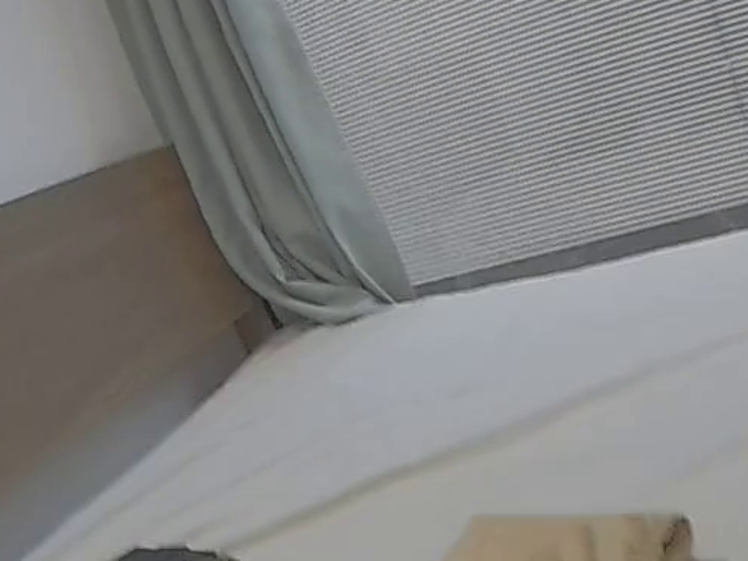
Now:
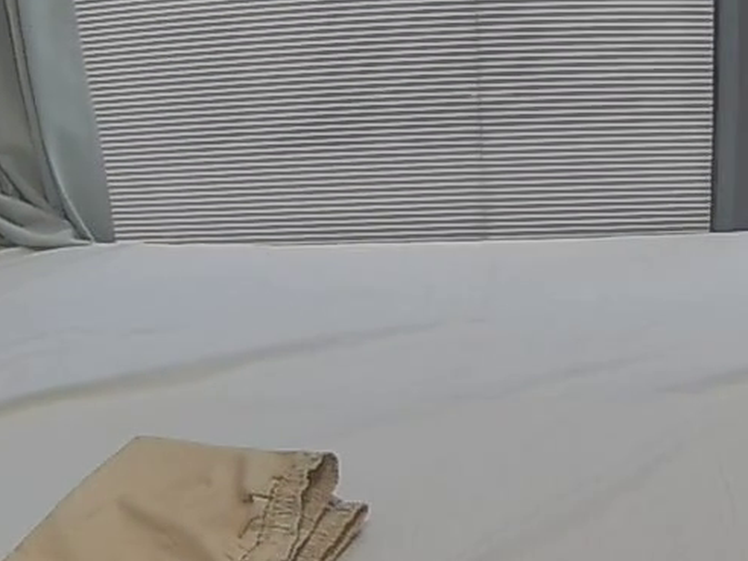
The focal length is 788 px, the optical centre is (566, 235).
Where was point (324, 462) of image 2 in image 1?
[676, 525]
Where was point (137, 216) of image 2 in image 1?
[432, 269]
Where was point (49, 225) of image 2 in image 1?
[350, 298]
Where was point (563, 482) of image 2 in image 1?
out of view
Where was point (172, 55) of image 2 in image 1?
[425, 108]
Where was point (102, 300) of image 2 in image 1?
[415, 364]
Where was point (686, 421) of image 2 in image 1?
out of view
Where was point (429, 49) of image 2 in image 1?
[675, 36]
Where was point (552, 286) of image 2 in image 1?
out of view
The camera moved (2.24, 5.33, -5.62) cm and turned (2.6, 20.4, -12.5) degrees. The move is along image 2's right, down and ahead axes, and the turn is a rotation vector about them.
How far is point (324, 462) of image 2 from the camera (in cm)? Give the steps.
Same point in image 1: (676, 525)
Lens distortion: too large to triangulate
Estimated depth ≈ 60.1 cm
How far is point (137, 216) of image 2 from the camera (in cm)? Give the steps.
Same point in image 1: (432, 269)
Lens distortion: too large to triangulate
Estimated depth ≈ 154.2 cm
